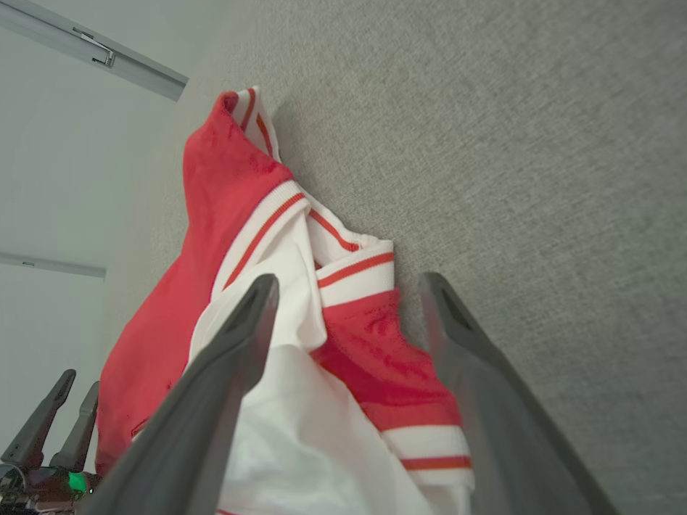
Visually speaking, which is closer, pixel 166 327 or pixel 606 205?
pixel 606 205

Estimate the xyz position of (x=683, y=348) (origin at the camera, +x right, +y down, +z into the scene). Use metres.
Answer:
(0.082, 0.022, 0.086)

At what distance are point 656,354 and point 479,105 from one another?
8.5 centimetres

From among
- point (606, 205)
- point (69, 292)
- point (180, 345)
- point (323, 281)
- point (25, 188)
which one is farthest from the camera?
point (69, 292)

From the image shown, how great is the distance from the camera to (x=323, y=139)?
16.6 cm

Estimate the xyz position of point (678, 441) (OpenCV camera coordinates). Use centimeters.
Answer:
(8.2, 4.5, 8.6)

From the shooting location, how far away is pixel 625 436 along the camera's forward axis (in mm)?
94

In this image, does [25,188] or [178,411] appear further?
[25,188]

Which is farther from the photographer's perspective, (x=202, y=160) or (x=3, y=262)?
(x=3, y=262)

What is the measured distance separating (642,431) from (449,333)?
60mm

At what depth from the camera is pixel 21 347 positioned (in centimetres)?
109.7

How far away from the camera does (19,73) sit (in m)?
0.666

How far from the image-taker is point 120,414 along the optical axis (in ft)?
0.962

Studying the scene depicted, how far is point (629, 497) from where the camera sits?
91 mm

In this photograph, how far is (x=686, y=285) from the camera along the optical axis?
8.4cm

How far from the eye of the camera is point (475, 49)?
117mm

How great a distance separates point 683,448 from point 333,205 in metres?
0.133

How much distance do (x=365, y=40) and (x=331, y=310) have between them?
0.116 metres

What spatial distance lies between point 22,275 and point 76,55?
88.3 cm

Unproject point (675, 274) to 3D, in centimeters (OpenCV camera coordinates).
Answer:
(7.9, 0.4, 8.5)

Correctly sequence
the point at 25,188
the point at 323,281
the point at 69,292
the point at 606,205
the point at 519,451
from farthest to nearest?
1. the point at 69,292
2. the point at 25,188
3. the point at 323,281
4. the point at 606,205
5. the point at 519,451

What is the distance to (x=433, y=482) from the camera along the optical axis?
0.109 m

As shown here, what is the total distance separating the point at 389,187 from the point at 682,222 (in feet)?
0.279
